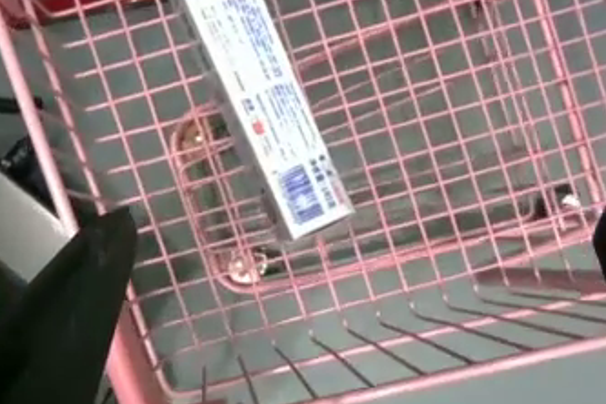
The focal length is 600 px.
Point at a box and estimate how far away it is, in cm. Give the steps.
Position in the image: (250, 77)
Edge pixels: (219, 90), (290, 60)
Size in pixels = sqrt((290 - 219)^2 + (90 - 60)^2) = 77 px
Physical size ≈ 4.7 cm
Distance = focal length * physical size / size in pixels = 600 * 4.7 / 77 = 36.6 cm
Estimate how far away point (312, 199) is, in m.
0.370
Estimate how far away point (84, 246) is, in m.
0.116
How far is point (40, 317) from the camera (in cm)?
9.7
